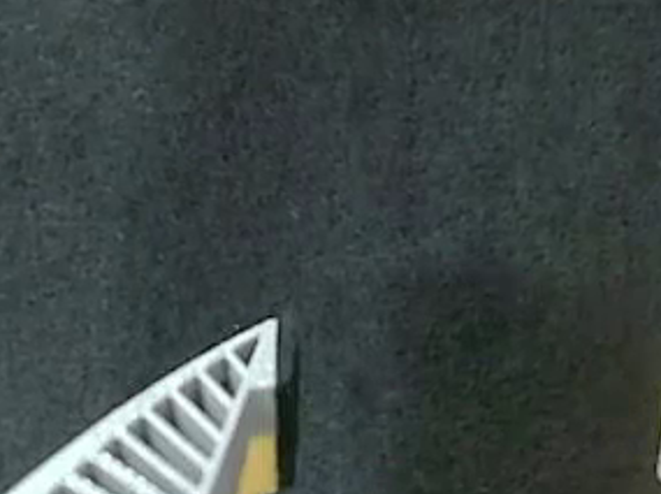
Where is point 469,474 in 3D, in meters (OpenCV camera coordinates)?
(0.018, 0.030, 0.138)

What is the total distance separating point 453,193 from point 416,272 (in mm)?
12

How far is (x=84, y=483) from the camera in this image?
0.324 ft

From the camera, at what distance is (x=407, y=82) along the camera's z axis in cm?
14.4

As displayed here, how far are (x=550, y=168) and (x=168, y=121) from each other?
5.5 centimetres

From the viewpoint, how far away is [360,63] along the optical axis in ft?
0.478

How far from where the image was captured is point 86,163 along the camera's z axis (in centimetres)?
15.3

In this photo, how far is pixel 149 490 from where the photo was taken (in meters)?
0.099

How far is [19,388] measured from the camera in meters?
0.152

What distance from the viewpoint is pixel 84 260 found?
15.1 cm

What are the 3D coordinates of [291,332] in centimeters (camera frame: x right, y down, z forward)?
(-0.5, 1.2, 14.2)

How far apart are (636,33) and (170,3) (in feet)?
0.218

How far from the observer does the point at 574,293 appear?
137 millimetres

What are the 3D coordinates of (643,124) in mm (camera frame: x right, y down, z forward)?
(42, -16, 137)

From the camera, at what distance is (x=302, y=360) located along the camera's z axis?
0.472ft

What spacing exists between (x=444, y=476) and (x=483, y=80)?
0.175 ft

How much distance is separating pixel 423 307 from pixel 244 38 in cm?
4.6

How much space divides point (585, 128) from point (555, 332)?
0.090 ft
